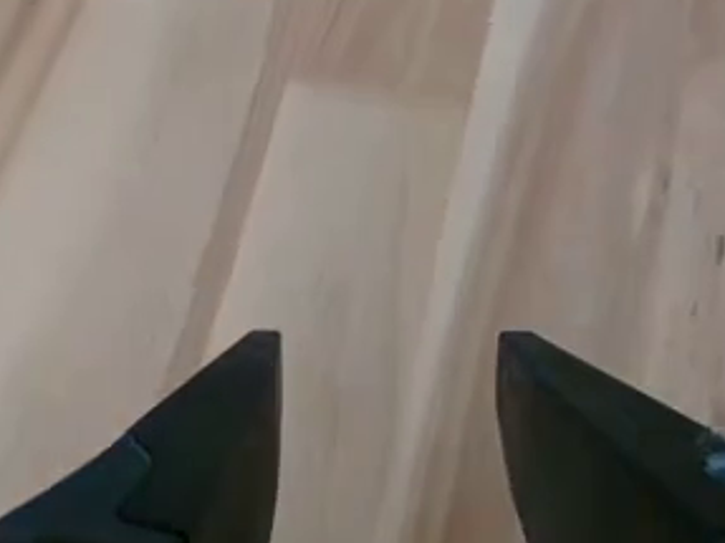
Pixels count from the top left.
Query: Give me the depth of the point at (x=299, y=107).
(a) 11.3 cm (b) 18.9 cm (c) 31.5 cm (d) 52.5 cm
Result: (b)
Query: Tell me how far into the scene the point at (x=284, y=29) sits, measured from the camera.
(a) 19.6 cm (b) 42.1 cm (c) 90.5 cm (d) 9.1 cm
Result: (a)
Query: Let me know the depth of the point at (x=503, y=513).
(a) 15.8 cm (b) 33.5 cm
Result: (a)
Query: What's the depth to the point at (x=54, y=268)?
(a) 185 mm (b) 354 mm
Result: (a)
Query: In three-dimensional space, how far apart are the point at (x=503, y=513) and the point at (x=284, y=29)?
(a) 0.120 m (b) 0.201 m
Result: (a)
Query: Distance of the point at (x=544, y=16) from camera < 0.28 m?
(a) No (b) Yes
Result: (b)
